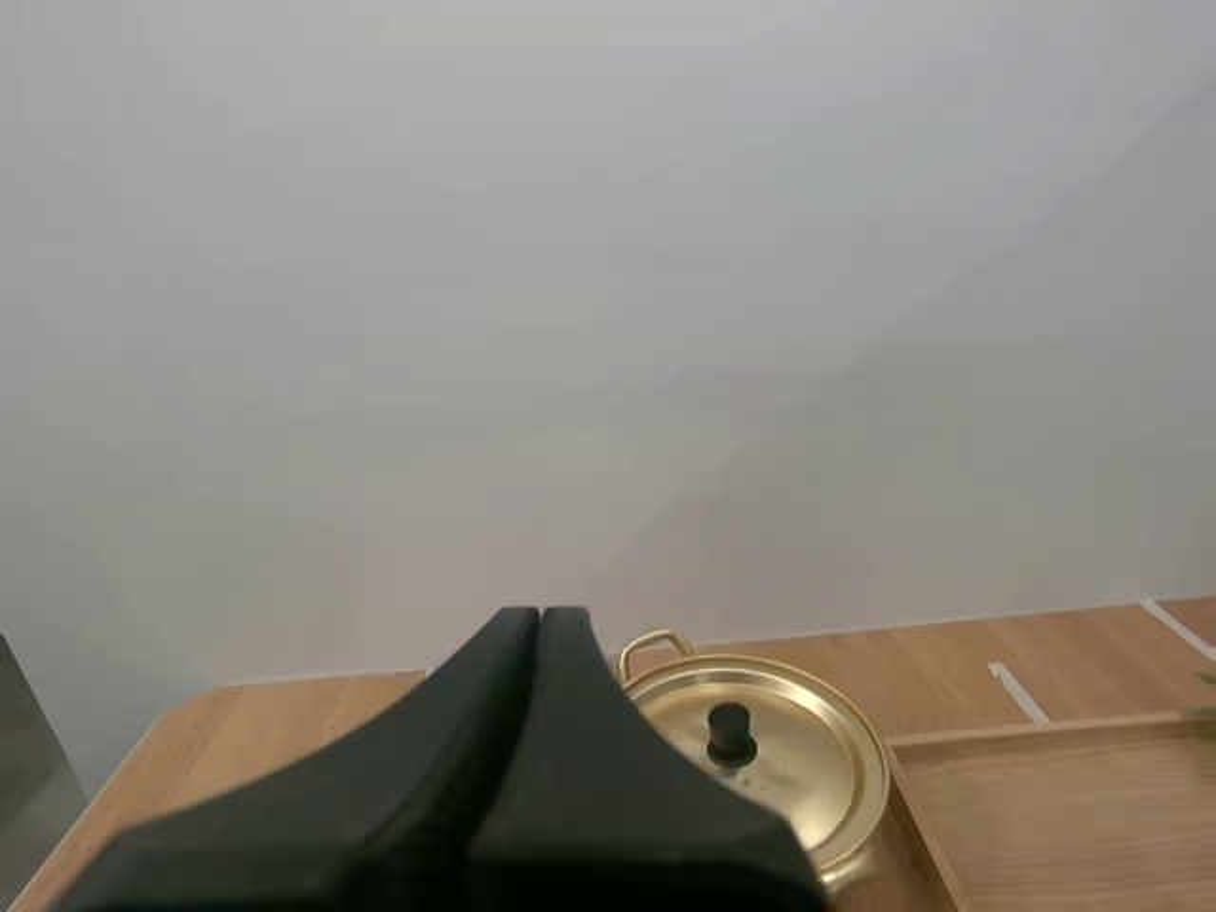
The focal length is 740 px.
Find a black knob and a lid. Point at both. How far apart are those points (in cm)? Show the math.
Black knob: pixel (732, 745), depth ≈ 39.9 cm
Lid: pixel (774, 732), depth ≈ 42.7 cm
Difference across the image ≈ 2.9 cm
Depth difference = 42.7 - 39.9 = 2.8 cm
Straight-line distance = √(difference across the image² + depth difference²) = √(2.9² + 2.8²) = 4.0 cm
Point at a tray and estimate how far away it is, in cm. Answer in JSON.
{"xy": [1061, 816], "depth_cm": 43.2}
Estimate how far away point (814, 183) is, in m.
0.486
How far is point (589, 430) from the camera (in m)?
0.548
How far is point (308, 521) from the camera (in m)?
0.566
